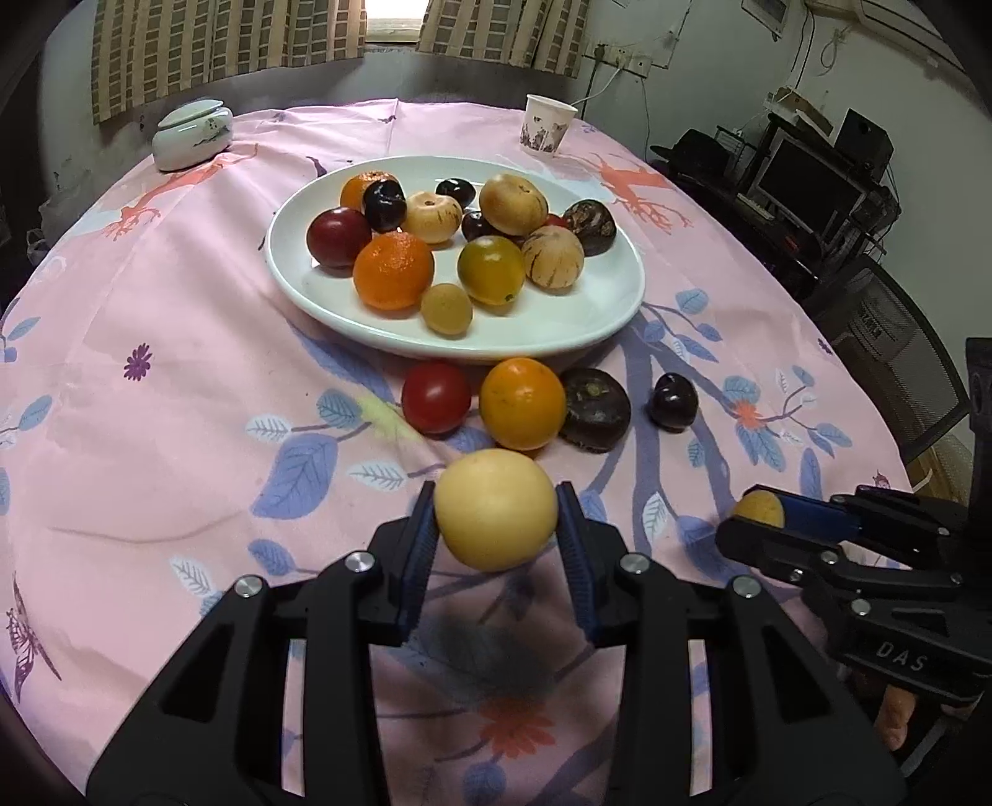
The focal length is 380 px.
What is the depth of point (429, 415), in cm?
15.6
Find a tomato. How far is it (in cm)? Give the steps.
Position in the image: (436, 397)
Edges: (425, 435), (446, 363)
Size in pixels = sqrt((446 - 425)^2 + (435 - 363)^2) = 75 px
Physical size: about 3.2 cm
Distance from the camera = focal length * physical size / size in pixels = 380 * 3.2 / 75 = 16.2 cm
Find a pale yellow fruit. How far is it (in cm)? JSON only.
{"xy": [495, 509], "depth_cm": 9.7}
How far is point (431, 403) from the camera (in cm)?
15.6
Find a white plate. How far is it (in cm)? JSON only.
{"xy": [558, 323], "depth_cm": 22.5}
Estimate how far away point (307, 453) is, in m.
0.15
